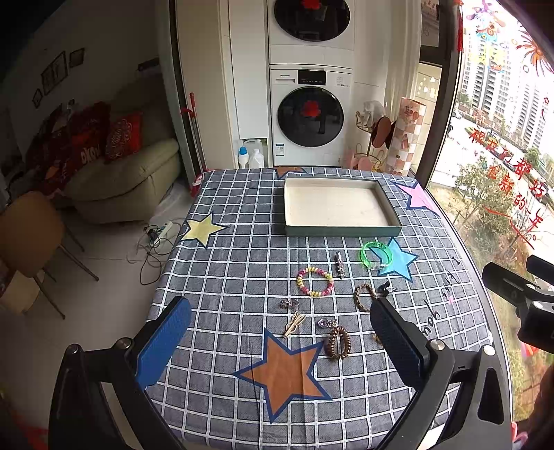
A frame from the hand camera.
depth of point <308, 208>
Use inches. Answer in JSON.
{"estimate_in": 22.0}
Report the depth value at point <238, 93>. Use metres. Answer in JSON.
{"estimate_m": 1.292}
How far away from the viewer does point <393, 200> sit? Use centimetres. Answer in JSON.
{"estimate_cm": 58.7}
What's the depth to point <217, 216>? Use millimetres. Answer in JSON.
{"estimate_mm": 551}
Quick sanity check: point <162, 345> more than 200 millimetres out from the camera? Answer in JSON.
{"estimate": false}
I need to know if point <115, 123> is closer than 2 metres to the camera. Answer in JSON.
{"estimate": true}
